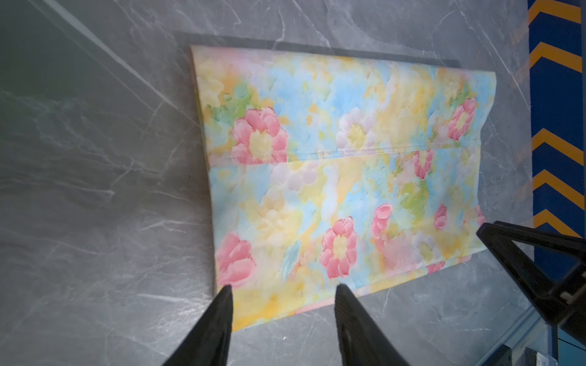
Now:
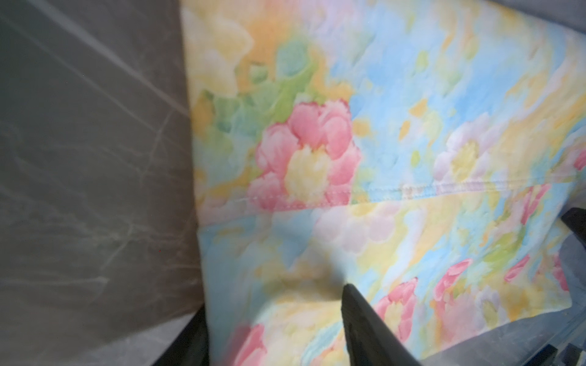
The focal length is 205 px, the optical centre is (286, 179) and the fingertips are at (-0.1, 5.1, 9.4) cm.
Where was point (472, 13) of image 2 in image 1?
[324, 63]
